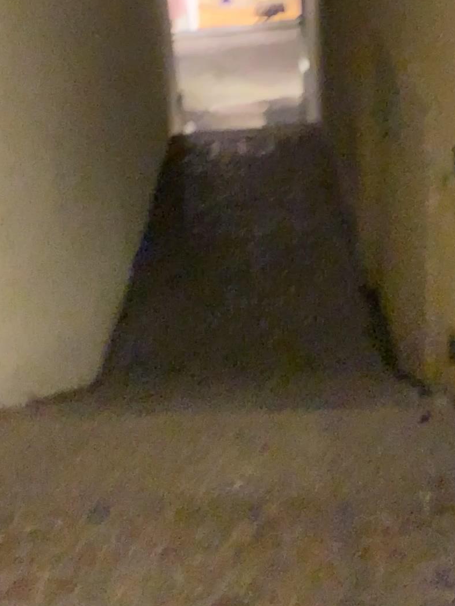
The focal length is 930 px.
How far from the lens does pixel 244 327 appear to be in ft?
14.6

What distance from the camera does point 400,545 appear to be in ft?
6.29

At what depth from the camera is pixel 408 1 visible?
3.02 m

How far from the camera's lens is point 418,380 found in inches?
139

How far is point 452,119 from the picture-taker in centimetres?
251

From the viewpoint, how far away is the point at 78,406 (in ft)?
9.09

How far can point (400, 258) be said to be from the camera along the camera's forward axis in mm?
3909

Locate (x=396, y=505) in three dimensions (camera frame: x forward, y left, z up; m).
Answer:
(2.02, -0.36, -0.43)

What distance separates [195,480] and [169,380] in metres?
1.38

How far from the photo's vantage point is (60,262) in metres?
3.54

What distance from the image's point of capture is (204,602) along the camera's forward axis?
1.82 metres

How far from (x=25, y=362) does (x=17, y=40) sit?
1.08 metres

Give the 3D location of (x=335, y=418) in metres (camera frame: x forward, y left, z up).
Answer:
(2.35, -0.27, -0.29)

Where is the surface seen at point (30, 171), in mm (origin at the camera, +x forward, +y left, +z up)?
(3170, 680, 454)
